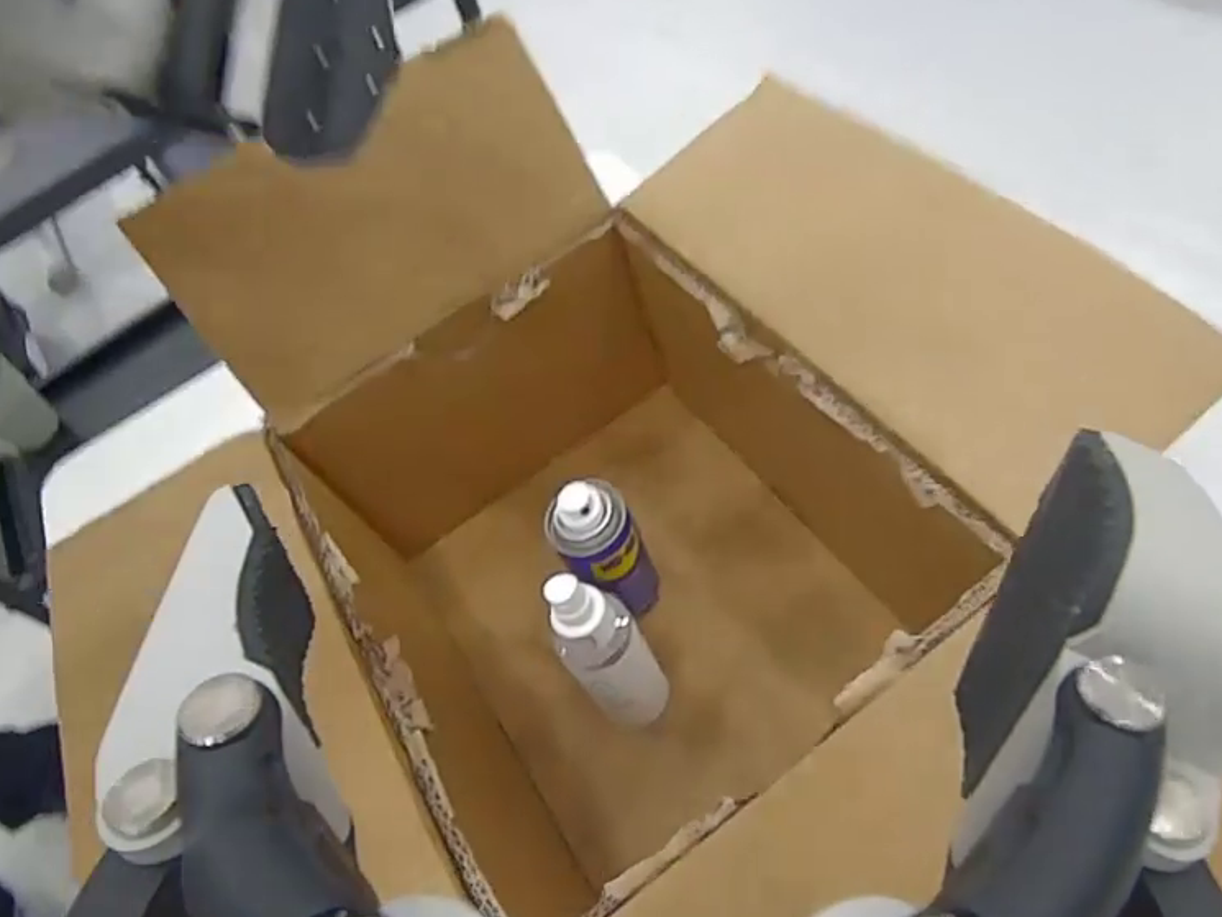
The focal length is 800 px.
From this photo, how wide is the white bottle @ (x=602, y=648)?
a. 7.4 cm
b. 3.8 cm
b

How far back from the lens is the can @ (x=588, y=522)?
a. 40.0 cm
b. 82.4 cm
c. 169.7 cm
a

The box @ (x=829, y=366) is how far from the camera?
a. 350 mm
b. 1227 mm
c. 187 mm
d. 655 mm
a

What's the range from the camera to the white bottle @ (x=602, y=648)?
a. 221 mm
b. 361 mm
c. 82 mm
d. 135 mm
b

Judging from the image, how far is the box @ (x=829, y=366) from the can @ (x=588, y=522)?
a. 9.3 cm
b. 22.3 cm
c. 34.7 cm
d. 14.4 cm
d

